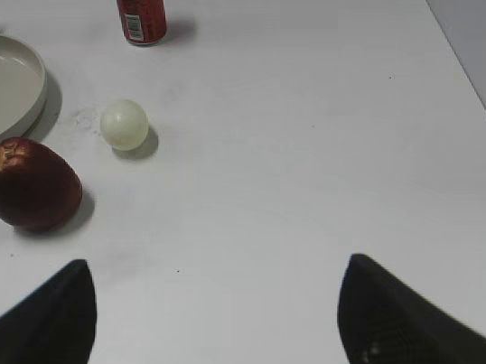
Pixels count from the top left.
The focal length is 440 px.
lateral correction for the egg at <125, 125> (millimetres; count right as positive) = -82
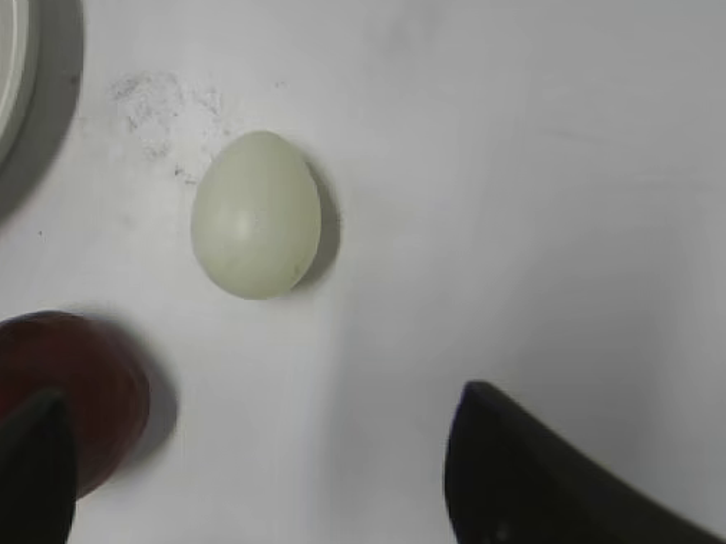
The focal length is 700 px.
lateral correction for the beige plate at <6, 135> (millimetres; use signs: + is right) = -94
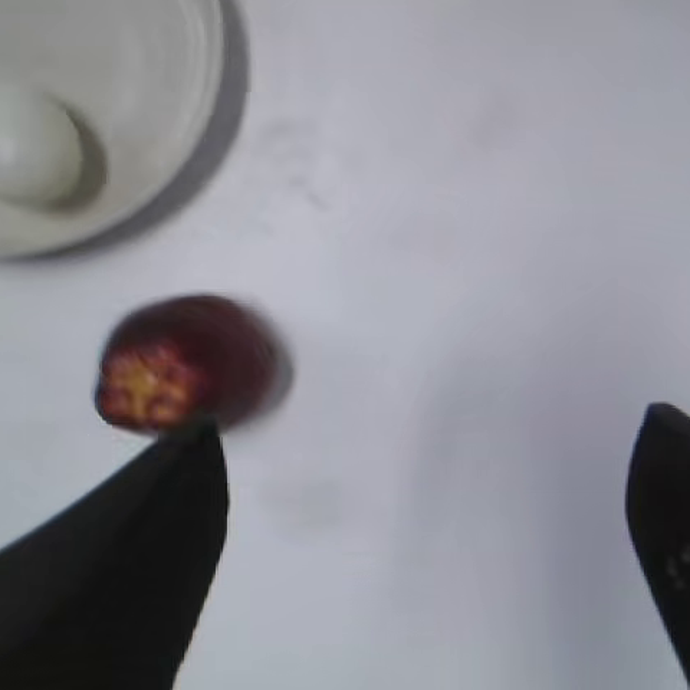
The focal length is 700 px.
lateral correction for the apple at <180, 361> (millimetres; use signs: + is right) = -100
